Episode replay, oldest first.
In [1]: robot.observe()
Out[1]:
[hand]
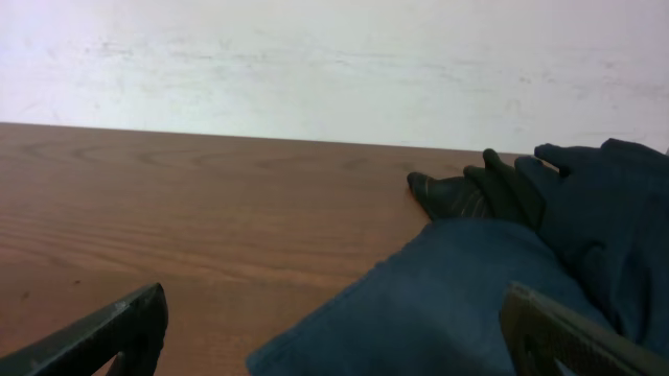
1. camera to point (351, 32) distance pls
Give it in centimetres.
approximately 51.5 cm
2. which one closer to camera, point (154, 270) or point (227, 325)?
point (227, 325)
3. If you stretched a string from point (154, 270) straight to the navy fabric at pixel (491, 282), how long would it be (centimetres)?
approximately 31.4 cm
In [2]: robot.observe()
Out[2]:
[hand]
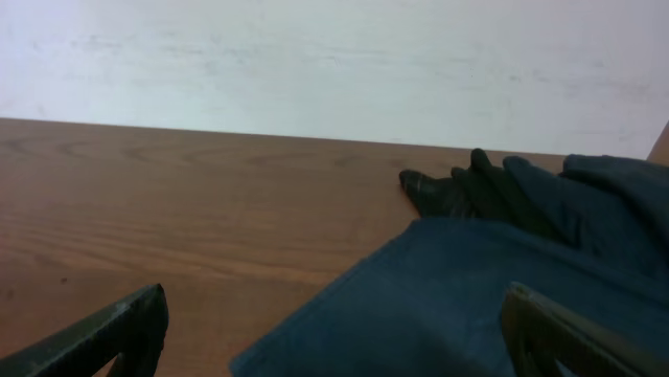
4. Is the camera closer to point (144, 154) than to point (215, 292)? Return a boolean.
false
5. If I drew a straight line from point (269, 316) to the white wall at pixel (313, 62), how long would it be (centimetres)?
approximately 39.9 cm
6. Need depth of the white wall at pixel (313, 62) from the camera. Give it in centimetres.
approximately 54.0 cm
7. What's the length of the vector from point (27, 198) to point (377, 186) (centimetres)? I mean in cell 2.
approximately 43.9 cm
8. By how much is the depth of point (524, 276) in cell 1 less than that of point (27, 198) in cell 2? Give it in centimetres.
10.9 cm
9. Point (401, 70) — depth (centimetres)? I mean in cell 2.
approximately 54.0 cm
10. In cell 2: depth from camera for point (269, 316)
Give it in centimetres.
approximately 28.6 cm
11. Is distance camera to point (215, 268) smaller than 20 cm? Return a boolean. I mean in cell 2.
false
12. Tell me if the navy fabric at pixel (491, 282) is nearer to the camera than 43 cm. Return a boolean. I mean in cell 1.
true
